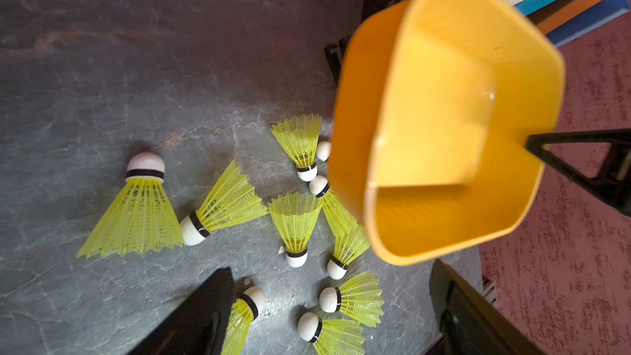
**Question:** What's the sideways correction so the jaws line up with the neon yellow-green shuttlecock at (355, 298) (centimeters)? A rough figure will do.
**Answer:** 3 cm to the right, approximately.

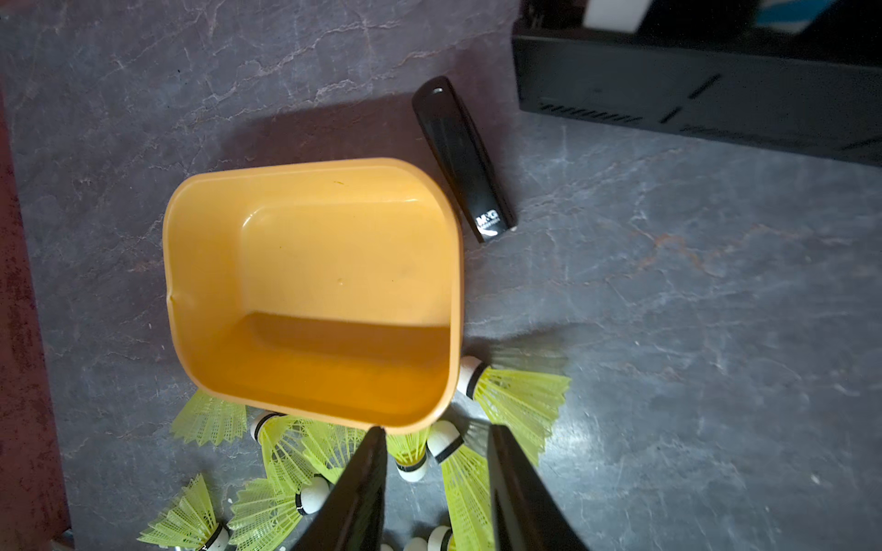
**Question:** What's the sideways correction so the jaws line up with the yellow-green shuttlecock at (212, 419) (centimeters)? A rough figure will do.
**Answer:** 21 cm to the left, approximately.

